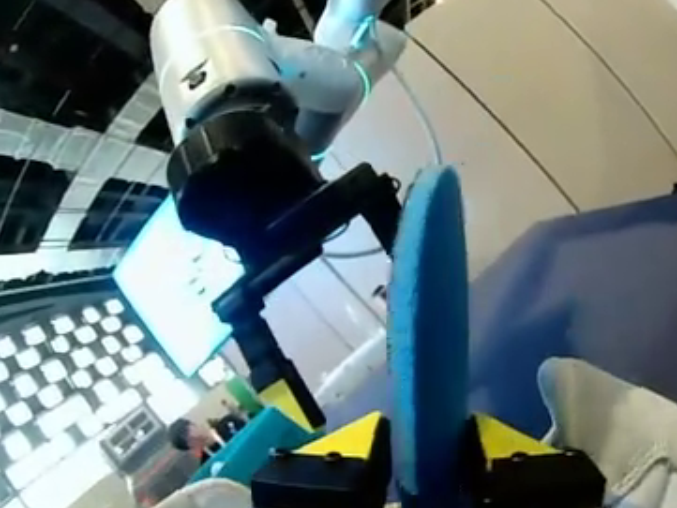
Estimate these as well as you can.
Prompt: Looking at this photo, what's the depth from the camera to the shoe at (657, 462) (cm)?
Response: 7

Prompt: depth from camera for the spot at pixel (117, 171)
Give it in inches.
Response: 223

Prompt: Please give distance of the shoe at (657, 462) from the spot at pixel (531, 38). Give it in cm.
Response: 247

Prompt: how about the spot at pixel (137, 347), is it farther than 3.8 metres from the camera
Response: yes

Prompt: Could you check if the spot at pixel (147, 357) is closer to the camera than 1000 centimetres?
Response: yes

